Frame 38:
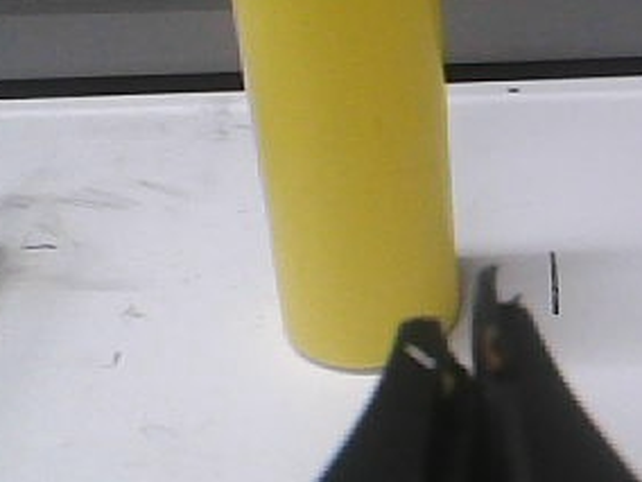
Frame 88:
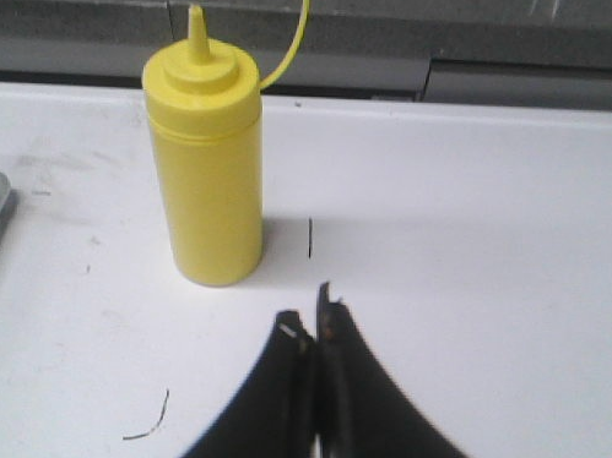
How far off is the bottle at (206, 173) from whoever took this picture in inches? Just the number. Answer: 13
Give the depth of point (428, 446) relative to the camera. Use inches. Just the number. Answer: 3
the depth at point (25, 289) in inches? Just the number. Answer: 16
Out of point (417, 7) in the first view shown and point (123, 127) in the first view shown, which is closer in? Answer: point (417, 7) in the first view shown
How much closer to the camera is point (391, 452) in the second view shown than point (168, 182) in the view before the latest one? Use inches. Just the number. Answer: 17
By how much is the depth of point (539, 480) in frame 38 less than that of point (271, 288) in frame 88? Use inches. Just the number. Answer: 13
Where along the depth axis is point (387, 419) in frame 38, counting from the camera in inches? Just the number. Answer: 4
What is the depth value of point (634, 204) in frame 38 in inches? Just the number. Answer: 18
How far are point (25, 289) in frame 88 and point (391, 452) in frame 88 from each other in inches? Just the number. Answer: 16
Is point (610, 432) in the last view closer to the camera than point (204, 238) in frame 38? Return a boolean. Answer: true
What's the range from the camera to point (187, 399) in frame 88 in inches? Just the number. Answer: 15
